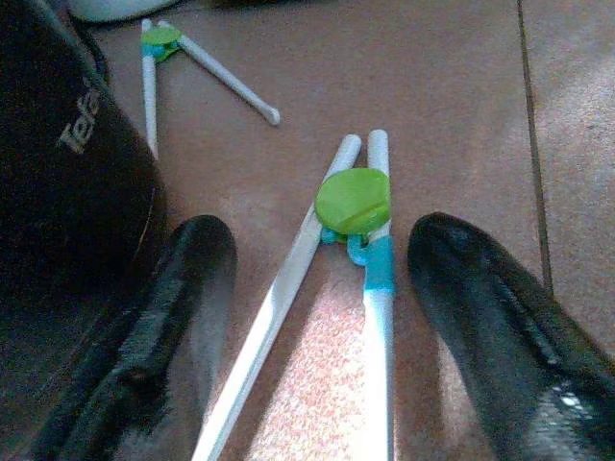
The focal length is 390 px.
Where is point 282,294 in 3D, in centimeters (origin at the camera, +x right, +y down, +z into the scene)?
(-0.7, 1.6, 10.2)

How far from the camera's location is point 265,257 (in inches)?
4.53

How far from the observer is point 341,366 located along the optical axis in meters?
0.094

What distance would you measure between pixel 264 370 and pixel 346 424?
24 millimetres

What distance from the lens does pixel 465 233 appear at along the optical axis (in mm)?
81

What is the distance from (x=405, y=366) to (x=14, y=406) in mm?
85

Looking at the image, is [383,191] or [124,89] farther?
[124,89]

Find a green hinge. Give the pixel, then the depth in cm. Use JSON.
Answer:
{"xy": [353, 201], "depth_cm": 10.7}

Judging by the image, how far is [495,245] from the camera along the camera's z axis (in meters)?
0.077

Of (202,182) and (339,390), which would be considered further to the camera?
(202,182)

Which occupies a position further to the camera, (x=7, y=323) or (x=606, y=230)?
(x=606, y=230)

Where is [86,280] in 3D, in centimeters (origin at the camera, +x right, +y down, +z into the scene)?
(-5.0, 1.1, 8.6)

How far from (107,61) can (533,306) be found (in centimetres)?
21.3

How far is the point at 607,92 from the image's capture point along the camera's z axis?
124 mm

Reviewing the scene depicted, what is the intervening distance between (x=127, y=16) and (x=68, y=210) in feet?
0.583

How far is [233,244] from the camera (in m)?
0.099

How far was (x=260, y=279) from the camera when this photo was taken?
0.366 feet

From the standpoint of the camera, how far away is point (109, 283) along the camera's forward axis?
93mm
